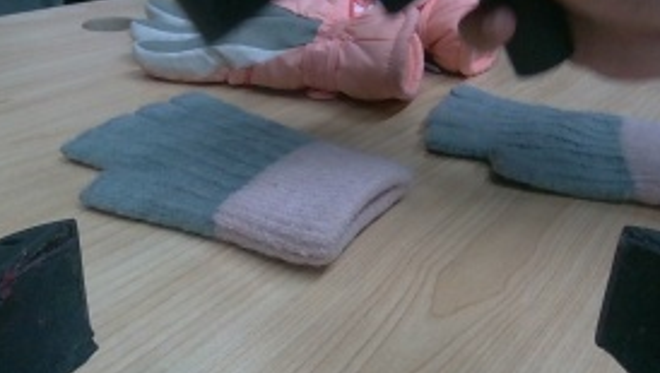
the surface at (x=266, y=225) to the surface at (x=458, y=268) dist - 8cm.
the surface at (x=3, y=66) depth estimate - 35cm.
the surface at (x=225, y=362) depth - 16cm.
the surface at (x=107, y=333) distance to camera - 16cm.
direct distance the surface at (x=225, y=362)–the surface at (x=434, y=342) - 7cm.
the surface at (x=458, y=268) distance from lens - 21cm.
